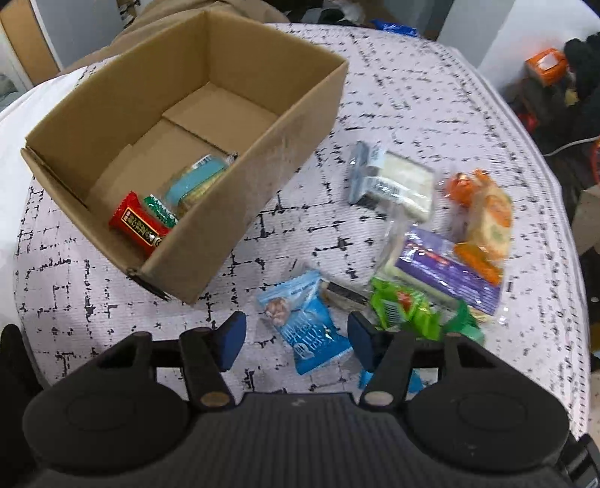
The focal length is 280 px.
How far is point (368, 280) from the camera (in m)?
0.200
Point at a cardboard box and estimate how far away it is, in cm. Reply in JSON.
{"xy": [224, 83], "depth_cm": 24.3}
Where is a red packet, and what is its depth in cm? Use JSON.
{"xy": [130, 217], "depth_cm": 17.7}
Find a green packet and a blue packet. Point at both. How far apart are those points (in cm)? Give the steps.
Green packet: at (398, 305), depth: about 17.0 cm
Blue packet: at (294, 307), depth: about 16.9 cm
Offset across the image: about 6.7 cm
Depth offset = 17.0 - 16.9 = 0.1 cm
Total distance = sqrt(offset across the image^2 + depth offset^2) = sqrt(6.7^2 + 0.1^2) = 6.7 cm
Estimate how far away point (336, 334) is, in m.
0.170
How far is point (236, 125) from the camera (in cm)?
23.3
